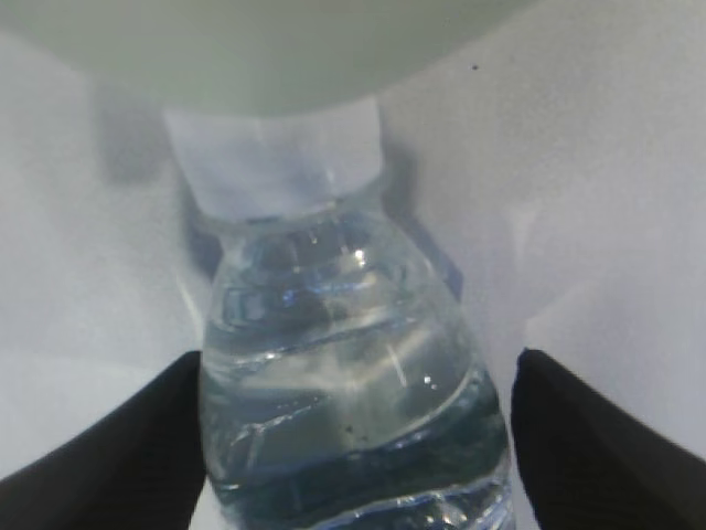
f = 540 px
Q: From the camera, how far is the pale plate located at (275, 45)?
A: Around 10.7 cm.
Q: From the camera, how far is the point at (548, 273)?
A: Around 13.6 cm.
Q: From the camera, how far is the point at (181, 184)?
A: Around 11.6 cm.
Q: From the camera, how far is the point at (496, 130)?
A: Around 11.9 cm.
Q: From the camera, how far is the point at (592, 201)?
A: Around 12.9 cm.
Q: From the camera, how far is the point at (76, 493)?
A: Around 6.9 cm.
